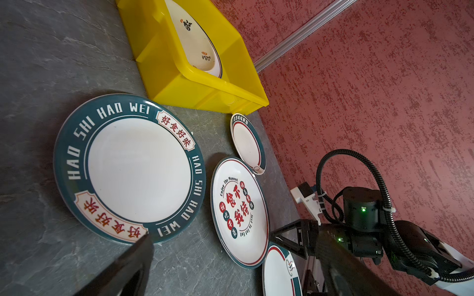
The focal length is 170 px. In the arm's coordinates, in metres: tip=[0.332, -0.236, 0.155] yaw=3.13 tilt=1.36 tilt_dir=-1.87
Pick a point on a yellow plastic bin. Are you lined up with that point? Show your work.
Yellow plastic bin: pixel (180, 85)
Where the gripper would land if lowered vertically: (115, 269)
Gap right in the image ~ -0.032 m, ignoring height (the point only appears right of the landing spot because of the viewpoint)
Gap up in the image ~ 0.209 m
Image right, in the arm's axes = (cos(yaw), sin(yaw)) = (cos(3.13), sin(3.13)) = (-1.000, 0.012)
Image up, in the arm's axes = (-sin(yaw), cos(yaw)) = (-0.012, -1.000)
Move = gap right * image right + gap up * image up = -0.032 * (-1.000, 0.012) + 0.209 * (-0.012, -1.000) = (0.029, -0.209) m
Goal = tip + move = (0.332, -0.236) + (0.029, -0.209) = (0.361, -0.445) m
Distance to move = sqrt(0.029**2 + (-0.209)**2) = 0.211 m
Lined up (within 0.02 m)? 0.211 >= 0.02, so no
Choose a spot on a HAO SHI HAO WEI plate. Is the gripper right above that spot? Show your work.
HAO SHI HAO WEI plate: pixel (130, 172)
Where the gripper would land if lowered vertically: (115, 269)
Gap right in the image ~ -0.027 m, ignoring height (the point only appears right of the landing spot because of the viewpoint)
Gap up in the image ~ 0.089 m
Image right, in the arm's axes = (cos(yaw), sin(yaw)) = (cos(3.13), sin(3.13)) = (-1.000, 0.012)
Image up, in the arm's axes = (-sin(yaw), cos(yaw)) = (-0.012, -1.000)
Move = gap right * image right + gap up * image up = -0.027 * (-1.000, 0.012) + 0.089 * (-0.012, -1.000) = (0.026, -0.089) m
Goal = tip + move = (0.332, -0.236) + (0.026, -0.089) = (0.358, -0.325) m
Distance to move = sqrt(0.026**2 + (-0.089)**2) = 0.093 m
Lined up (within 0.02 m)? 0.093 >= 0.02, so no
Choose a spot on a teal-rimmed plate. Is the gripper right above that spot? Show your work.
Teal-rimmed plate: pixel (247, 142)
Where the gripper would land if lowered vertically: (115, 269)
Gap right in the image ~ 0.232 m
Gap up in the image ~ 0.327 m
Image right, in the arm's axes = (cos(yaw), sin(yaw)) = (cos(3.13), sin(3.13)) = (-1.000, 0.012)
Image up, in the arm's axes = (-sin(yaw), cos(yaw)) = (-0.012, -1.000)
Move = gap right * image right + gap up * image up = 0.232 * (-1.000, 0.012) + 0.327 * (-0.012, -1.000) = (-0.236, -0.324) m
Goal = tip + move = (0.332, -0.236) + (-0.236, -0.324) = (0.096, -0.560) m
Distance to move = sqrt((-0.236)**2 + (-0.324)**2) = 0.401 m
Lined up (within 0.02 m)? 0.401 >= 0.02, so no
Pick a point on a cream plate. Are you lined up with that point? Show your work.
Cream plate: pixel (282, 284)
Where the gripper would land if lowered vertically: (115, 269)
Gap right in the image ~ 0.362 m
Gap up in the image ~ 0.011 m, ignoring height (the point only appears below the landing spot because of the viewpoint)
Image right, in the arm's axes = (cos(yaw), sin(yaw)) = (cos(3.13), sin(3.13)) = (-1.000, 0.012)
Image up, in the arm's axes = (-sin(yaw), cos(yaw)) = (-0.012, -1.000)
Move = gap right * image right + gap up * image up = 0.362 * (-1.000, 0.012) + 0.011 * (-0.012, -1.000) = (-0.362, -0.007) m
Goal = tip + move = (0.332, -0.236) + (-0.362, -0.007) = (-0.030, -0.243) m
Distance to move = sqrt((-0.362)**2 + (-0.007)**2) = 0.362 m
Lined up (within 0.02 m)? 0.362 >= 0.02, so no
